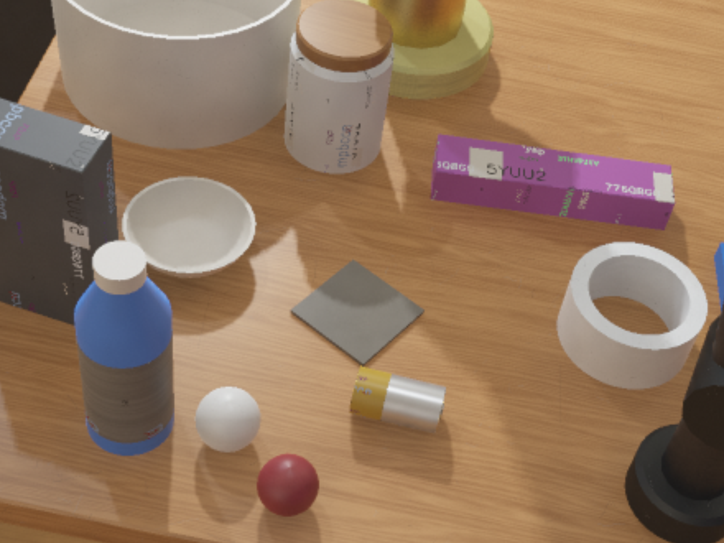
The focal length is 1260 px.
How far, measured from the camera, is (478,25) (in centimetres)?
111.8

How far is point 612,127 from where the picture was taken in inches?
43.29

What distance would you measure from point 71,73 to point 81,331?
0.333 meters

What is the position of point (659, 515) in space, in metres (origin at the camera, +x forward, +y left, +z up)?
(0.814, -0.194, -0.160)

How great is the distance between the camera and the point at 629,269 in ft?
3.102

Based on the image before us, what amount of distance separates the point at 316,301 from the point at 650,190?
288 millimetres

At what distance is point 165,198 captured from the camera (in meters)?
0.966

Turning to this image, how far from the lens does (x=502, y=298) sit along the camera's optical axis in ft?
3.139

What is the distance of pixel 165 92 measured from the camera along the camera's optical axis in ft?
3.216

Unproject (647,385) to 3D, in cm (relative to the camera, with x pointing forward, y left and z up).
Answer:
(91.1, -20.8, -8.3)

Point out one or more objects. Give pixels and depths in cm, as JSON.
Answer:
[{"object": "box", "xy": [30, 201], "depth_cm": 81.5}, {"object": "bottle", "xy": [125, 352], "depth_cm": 75.2}, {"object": "ball", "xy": [288, 484], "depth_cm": 79.0}]

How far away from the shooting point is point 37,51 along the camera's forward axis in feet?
5.459

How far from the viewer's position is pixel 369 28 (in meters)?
0.959

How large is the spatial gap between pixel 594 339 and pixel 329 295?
0.648 ft
